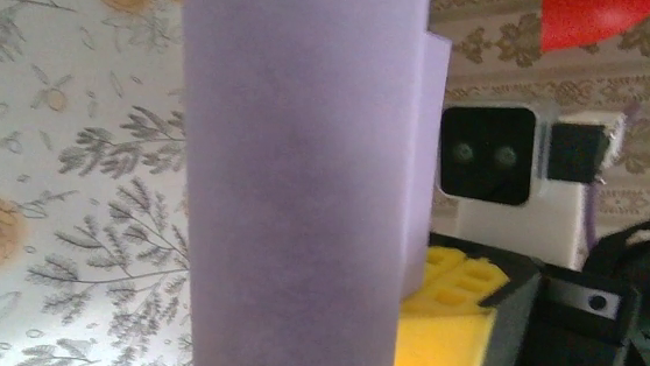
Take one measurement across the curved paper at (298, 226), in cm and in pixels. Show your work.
Actual span ≈ 2.8 cm
Edge pixels: (189, 226), (407, 226)
Span in the image = 407 - 189 = 218 px
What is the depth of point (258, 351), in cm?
5.6
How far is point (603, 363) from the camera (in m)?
0.165
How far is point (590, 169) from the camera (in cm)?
17.1
